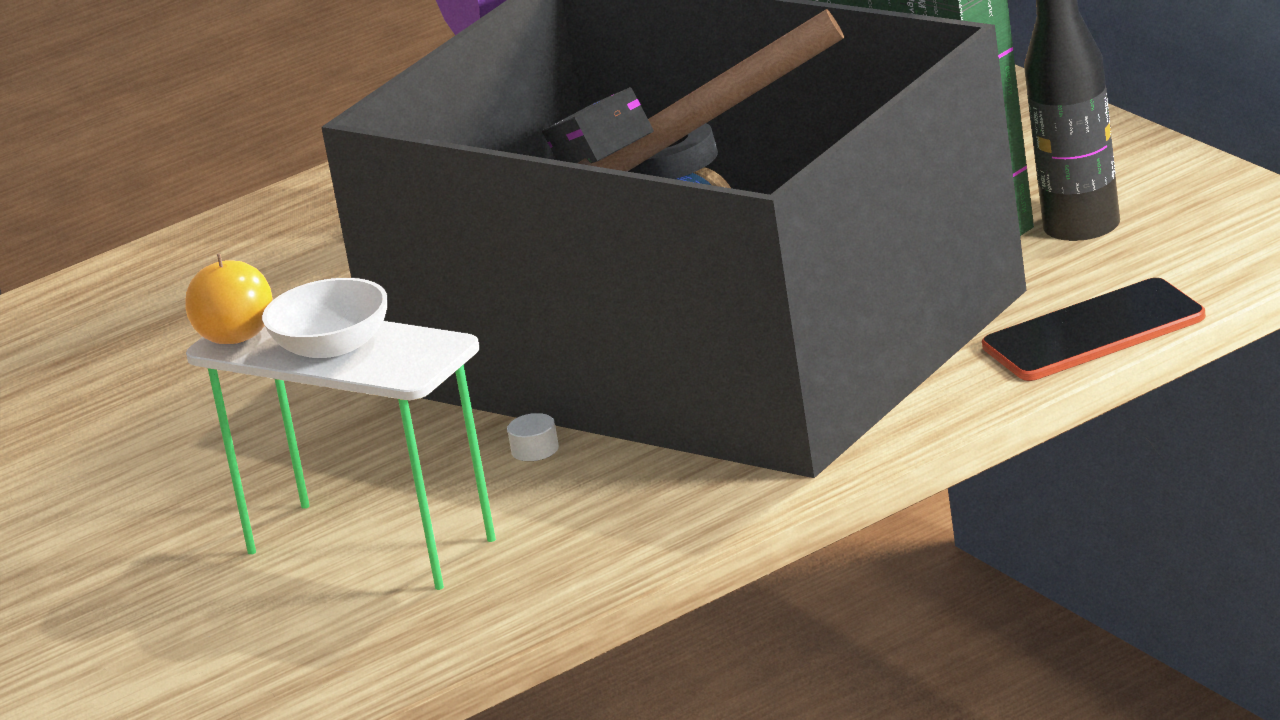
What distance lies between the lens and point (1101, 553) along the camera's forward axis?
4.087m

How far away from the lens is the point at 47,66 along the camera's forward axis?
225.56 inches

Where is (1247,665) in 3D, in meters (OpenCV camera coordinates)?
(0.541, 0.272, 3.950)

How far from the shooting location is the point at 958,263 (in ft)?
10.686

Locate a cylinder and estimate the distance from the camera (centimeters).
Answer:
[533,437], 321.3 centimeters

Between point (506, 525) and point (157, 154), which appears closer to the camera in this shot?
point (506, 525)

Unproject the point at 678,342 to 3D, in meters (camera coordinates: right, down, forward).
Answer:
(0.027, -0.012, 3.154)

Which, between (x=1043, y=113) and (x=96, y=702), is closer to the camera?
(x=96, y=702)

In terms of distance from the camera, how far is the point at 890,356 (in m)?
3.199

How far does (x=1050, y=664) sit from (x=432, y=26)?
1833mm

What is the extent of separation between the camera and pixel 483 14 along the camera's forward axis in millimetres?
3496

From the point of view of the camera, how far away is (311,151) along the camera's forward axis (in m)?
5.368

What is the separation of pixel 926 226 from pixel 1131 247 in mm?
241

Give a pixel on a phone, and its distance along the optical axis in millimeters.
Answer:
[1093, 329], 3258 millimeters

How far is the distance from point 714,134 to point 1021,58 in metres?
0.530

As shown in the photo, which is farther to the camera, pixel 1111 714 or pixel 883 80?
pixel 1111 714

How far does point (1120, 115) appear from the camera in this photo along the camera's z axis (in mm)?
3596

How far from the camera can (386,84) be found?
3.314 metres

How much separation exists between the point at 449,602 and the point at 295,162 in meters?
2.339
